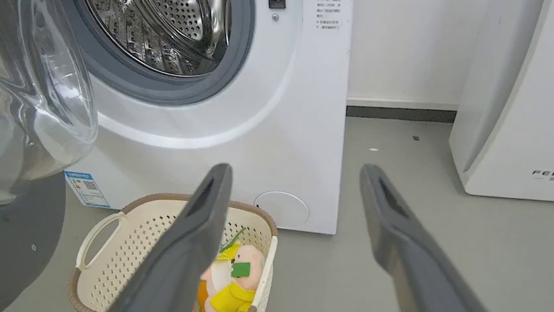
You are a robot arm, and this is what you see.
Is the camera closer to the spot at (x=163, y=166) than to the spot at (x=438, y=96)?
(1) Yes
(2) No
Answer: 1
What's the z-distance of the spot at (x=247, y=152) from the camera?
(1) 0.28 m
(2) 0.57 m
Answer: 2
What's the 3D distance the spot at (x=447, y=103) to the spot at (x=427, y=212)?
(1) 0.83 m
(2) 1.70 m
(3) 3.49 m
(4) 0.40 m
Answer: 4
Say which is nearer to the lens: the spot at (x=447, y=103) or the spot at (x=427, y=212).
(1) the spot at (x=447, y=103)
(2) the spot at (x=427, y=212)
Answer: 2
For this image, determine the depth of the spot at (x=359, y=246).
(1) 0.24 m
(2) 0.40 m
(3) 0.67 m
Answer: 3
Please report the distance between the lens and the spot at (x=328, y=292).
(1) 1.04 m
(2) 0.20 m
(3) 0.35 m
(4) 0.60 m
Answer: 4
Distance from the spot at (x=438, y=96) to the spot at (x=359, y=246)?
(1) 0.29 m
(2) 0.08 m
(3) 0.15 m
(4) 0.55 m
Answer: 4
